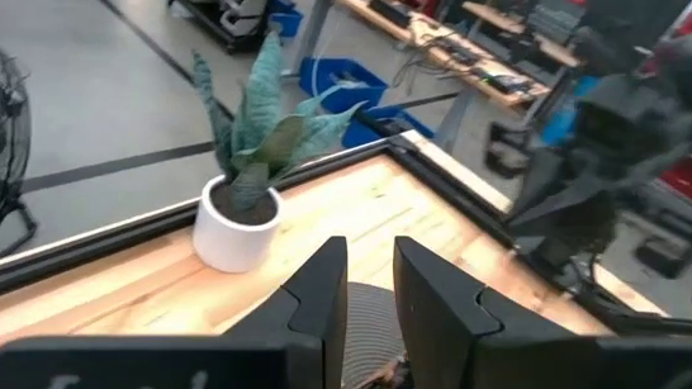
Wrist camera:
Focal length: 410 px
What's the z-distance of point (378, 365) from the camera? 45.6 centimetres
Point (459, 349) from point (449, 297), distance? 0.9 centimetres
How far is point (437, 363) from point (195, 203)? 48.2 centimetres
